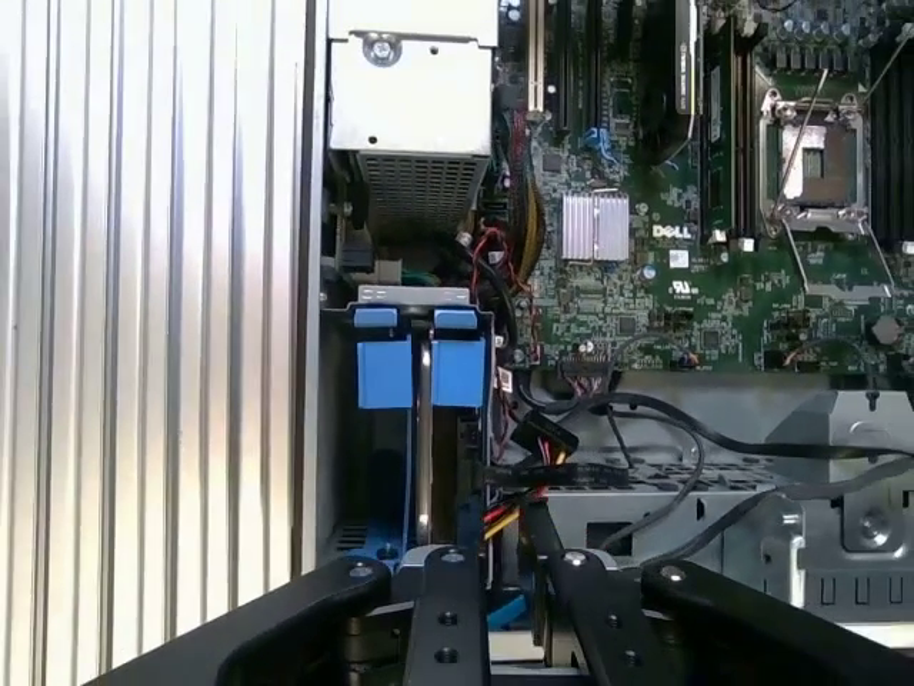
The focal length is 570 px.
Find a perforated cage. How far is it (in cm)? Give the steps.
Position in the image: (426, 192)
Edges: (371, 192), (476, 194)
Apparent span = √((476 - 371)² + (194 - 192)²) = 105 px
Physical span ≈ 5.0 cm
Distance from the camera = focal length × physical span / apparent span = 570 × 5.0 / 105 = 27.1 cm
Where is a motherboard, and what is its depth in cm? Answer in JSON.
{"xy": [721, 163], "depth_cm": 35.8}
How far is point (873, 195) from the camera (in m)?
0.39
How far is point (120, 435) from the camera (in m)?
0.35
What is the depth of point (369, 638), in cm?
9.7
